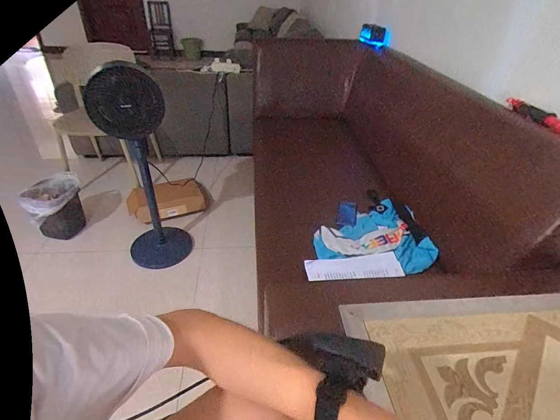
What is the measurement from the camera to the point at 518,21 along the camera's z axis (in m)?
0.971

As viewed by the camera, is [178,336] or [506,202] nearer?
[178,336]

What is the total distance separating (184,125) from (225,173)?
1.281ft

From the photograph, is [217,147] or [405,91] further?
[217,147]

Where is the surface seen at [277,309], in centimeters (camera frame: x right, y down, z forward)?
(-0.5, 23.9, 78.1)

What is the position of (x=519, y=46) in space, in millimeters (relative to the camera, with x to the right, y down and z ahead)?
(744, -510, 1011)

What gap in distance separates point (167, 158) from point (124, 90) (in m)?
1.150

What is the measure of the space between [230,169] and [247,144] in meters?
0.209

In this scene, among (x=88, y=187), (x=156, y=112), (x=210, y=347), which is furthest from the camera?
(x=88, y=187)

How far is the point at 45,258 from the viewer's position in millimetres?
1548

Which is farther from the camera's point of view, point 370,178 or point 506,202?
point 370,178

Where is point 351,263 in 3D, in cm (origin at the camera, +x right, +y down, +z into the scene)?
(22.2, 16.4, 100.2)

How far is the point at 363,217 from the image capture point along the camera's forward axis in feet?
3.898

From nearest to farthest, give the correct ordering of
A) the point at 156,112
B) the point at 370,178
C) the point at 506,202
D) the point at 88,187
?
the point at 506,202, the point at 156,112, the point at 370,178, the point at 88,187

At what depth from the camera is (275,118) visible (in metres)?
1.944

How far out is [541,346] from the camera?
0.503 m

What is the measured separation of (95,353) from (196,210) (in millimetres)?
1483

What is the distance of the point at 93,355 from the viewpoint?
28.5 centimetres

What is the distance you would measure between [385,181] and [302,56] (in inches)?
28.31

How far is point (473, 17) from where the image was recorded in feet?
4.178

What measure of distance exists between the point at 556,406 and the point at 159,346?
542mm

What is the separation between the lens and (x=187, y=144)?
2171 mm

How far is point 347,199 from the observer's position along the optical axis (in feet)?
4.284
